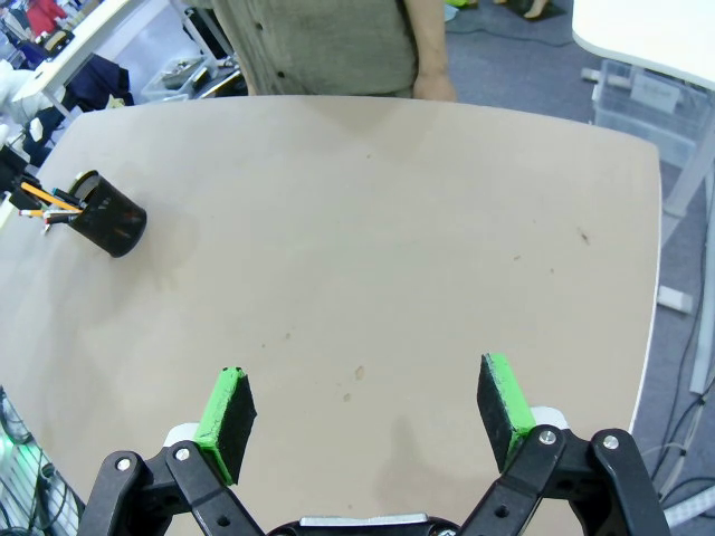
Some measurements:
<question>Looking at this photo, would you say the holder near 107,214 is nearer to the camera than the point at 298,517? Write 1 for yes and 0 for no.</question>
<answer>0</answer>
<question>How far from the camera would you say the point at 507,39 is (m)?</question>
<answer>Somewhere near 1.70m.</answer>
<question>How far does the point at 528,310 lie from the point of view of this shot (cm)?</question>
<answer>I'd estimate 31cm.</answer>
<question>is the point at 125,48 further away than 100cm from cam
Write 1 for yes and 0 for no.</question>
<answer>1</answer>
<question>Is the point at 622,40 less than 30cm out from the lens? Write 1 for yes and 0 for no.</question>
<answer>0</answer>
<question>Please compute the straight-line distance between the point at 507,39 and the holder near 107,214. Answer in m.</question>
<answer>I'd say 2.00m.</answer>
